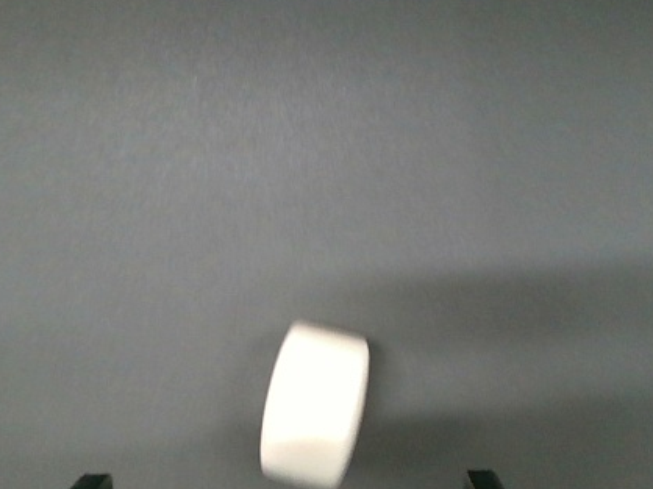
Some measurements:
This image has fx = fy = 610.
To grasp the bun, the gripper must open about 36 mm.
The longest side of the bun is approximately 61 mm.
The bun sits 220 mm from the camera.
